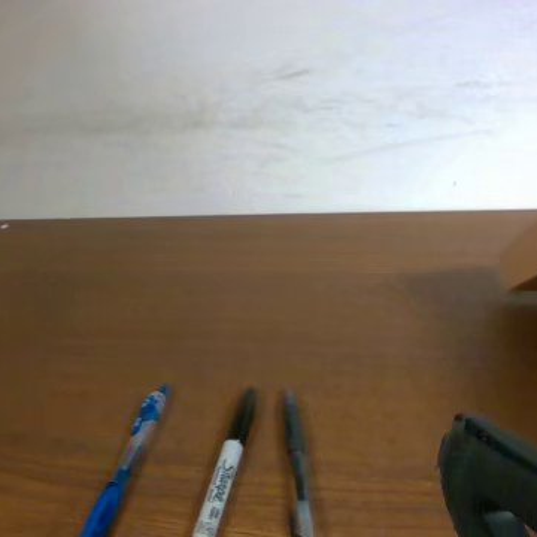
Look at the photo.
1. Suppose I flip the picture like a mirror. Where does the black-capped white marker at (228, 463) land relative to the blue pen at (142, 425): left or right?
Left
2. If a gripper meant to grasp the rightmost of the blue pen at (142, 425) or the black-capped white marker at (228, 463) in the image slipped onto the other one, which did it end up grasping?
The blue pen
